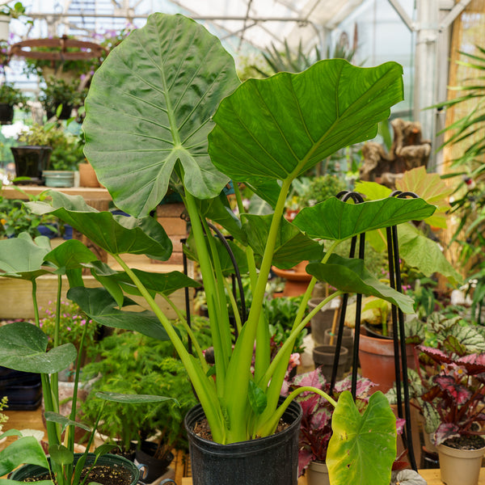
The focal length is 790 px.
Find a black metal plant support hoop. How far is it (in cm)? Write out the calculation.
Position in the image: (395, 324)
Endpoints: (356, 193), (415, 470)
Apparent size = sqrt((415 - 356)^2 + (470 - 193)^2) = 283 px
Actual size: about 65.4 cm
Distance = focal length * actual size / apparent size = 790 * 65.4 / 283 = 182.6 cm
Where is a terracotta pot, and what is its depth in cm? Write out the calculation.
Position in the image: (380, 360)
Endpoints: (360, 329), (393, 383)
Apparent size = sqrt((393 - 360)^2 + (383 - 329)^2) = 63 px
Actual size: about 21.0 cm
Distance = focal length * actual size / apparent size = 790 * 21.0 / 63 = 263.3 cm
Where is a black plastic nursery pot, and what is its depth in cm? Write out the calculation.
Position in the image: (31, 162)
Endpoints: (14, 158), (48, 165)
Apparent size = sqrt((48 - 14)^2 + (165 - 158)^2) = 35 px
Actual size: about 13.8 cm
Distance = focal length * actual size / apparent size = 790 * 13.8 / 35 = 311.5 cm
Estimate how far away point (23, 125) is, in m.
3.410
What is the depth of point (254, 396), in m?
1.557
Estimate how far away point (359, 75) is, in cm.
132.1
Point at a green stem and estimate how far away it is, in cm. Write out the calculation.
Position in the image: (250, 336)
Endpoints: (230, 440), (284, 181)
Apparent size = sqrt((284 - 230)^2 + (440 - 181)^2) = 265 px
Actual size: about 53.2 cm
Distance = focal length * actual size / apparent size = 790 * 53.2 / 265 = 158.6 cm
